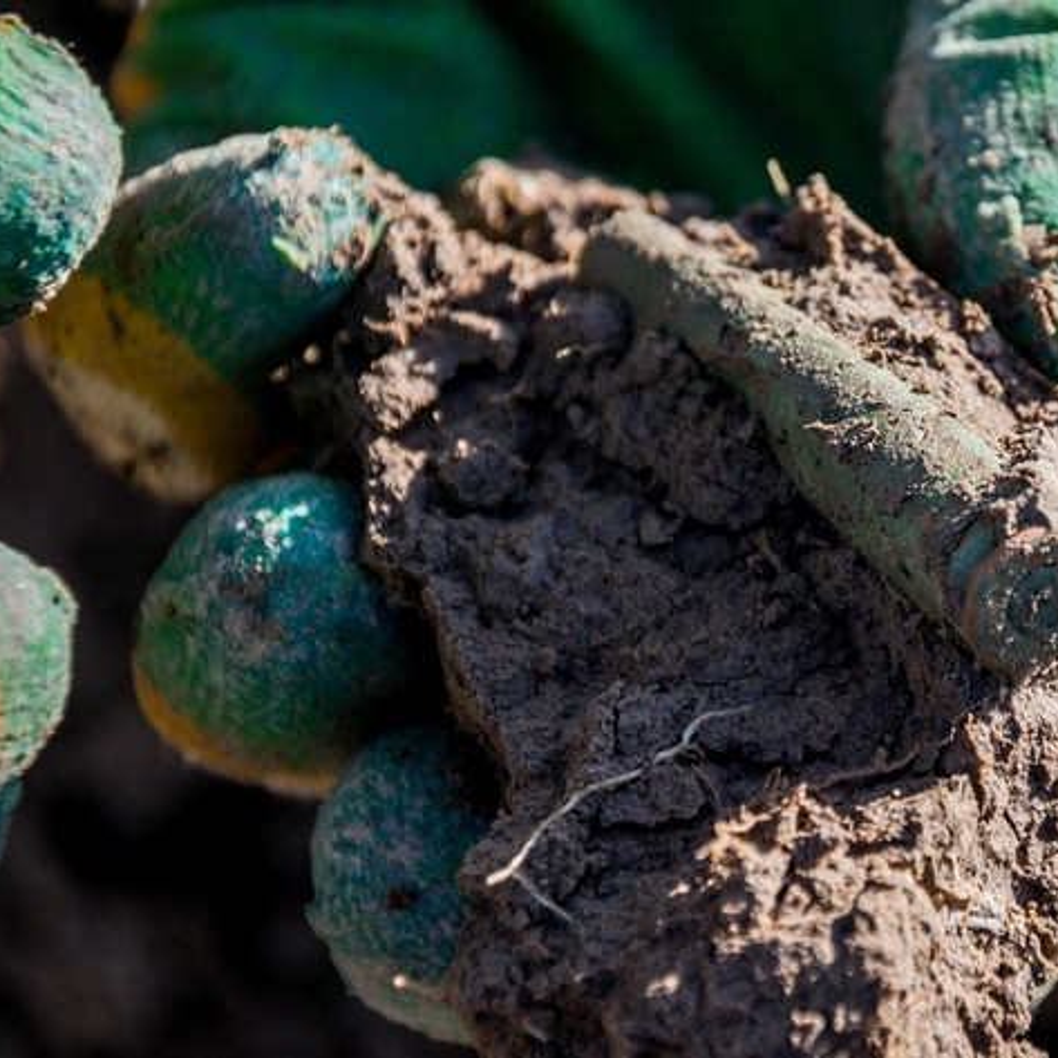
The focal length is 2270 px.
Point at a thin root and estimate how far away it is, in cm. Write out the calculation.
Position in the image: (591, 790)
Edge pixels: (488, 884), (745, 707)
Size in the image = √((745 − 488)² + (884 − 707)²) = 312 px
Physical size ≈ 2.5 cm
Distance from the camera = focal length × physical size / size in the image = 2270 × 2.5 / 312 = 18.2 cm
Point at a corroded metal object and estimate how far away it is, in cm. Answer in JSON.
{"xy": [868, 450], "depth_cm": 19.2}
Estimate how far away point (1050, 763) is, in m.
0.189
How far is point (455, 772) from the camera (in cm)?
20.4
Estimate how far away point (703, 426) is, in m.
0.206
